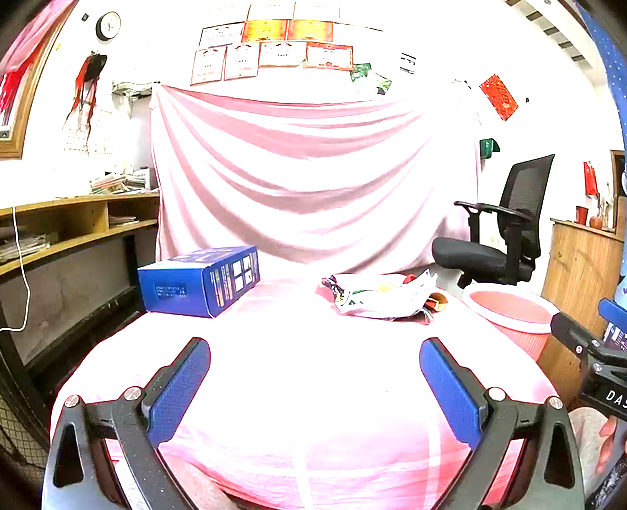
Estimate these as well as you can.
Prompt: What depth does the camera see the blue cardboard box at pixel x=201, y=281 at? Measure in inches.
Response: 12.1 in.

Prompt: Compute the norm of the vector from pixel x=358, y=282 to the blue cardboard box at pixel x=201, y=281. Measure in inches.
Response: 13.3 in.

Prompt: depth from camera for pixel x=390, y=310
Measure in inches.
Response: 12.8 in.

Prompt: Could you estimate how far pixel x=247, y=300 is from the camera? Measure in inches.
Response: 15.5 in.

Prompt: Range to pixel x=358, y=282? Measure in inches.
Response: 21.2 in.

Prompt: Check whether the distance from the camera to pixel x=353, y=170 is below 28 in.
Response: No.

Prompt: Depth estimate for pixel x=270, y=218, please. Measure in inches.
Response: 47.4 in.

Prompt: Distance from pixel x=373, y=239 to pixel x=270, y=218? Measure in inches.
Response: 20.9 in.

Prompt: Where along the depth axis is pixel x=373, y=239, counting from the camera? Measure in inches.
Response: 49.8 in.

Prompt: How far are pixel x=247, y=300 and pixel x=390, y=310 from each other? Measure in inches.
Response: 8.8 in.

